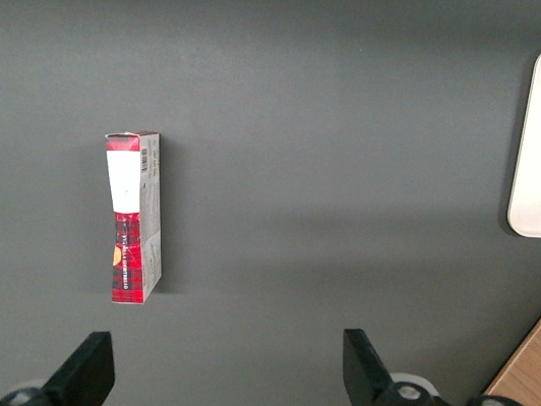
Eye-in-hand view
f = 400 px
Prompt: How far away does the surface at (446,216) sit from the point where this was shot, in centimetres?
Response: 55.7 cm

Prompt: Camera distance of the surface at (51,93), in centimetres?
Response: 49.5 cm

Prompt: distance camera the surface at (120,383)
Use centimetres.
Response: 60.8 cm

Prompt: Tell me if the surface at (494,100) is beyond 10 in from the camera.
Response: yes

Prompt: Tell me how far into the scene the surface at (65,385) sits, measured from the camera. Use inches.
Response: 4.1 in

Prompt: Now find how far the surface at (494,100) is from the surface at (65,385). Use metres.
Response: 0.580 m

